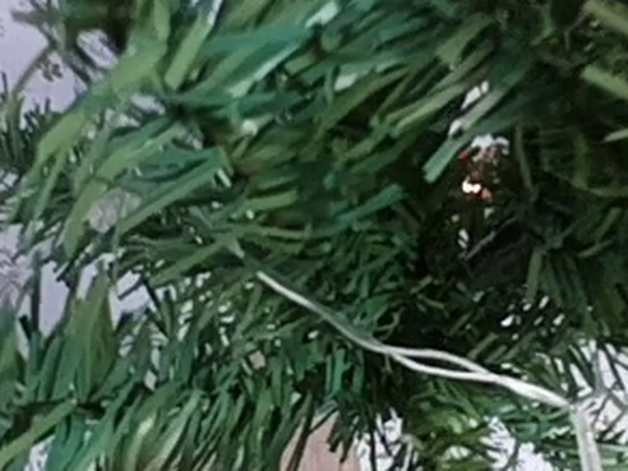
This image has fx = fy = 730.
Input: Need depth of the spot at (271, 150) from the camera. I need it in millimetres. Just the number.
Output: 104
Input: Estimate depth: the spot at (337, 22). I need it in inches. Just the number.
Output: 3.8
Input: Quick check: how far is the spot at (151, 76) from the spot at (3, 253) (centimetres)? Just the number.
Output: 23.6
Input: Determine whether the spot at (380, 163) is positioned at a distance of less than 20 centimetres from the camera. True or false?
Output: True.
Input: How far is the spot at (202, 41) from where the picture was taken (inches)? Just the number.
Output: 3.4
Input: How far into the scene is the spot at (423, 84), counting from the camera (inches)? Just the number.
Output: 4.2
